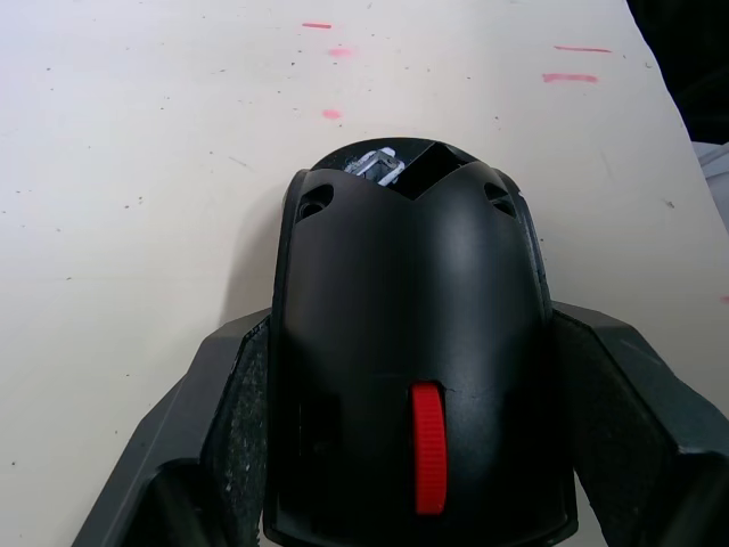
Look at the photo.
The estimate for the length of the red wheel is 20 mm.
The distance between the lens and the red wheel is 67 mm.
